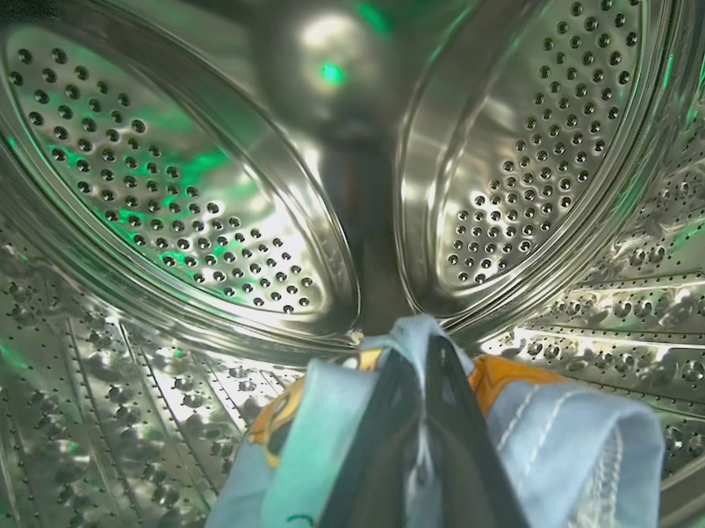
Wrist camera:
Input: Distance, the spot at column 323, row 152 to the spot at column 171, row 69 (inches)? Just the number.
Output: 4.5
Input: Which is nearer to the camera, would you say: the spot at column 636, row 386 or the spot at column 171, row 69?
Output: spot at column 636, row 386
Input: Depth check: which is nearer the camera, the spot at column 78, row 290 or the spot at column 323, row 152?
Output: spot at column 323, row 152
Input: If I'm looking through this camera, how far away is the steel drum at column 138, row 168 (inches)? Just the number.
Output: 14.8
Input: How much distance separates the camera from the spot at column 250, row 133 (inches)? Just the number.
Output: 13.3
